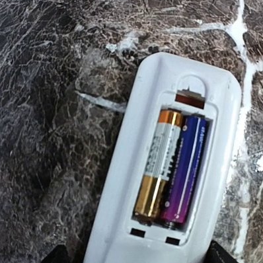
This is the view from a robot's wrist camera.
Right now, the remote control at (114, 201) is 1.2 inches from the gripper tips.
